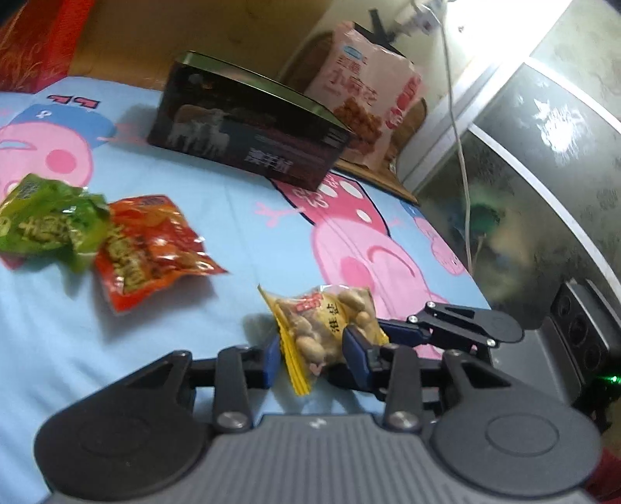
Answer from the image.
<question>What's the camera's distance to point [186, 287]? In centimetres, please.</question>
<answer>about 14.9 centimetres</answer>
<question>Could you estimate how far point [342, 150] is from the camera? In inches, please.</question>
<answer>about 11.7 inches</answer>
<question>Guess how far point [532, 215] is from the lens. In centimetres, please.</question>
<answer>about 49.8 centimetres</answer>
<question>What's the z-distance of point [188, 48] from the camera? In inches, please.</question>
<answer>about 12.5 inches</answer>
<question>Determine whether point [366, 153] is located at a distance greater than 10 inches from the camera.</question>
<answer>yes</answer>
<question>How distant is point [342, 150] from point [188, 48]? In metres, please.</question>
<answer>about 0.310 metres</answer>
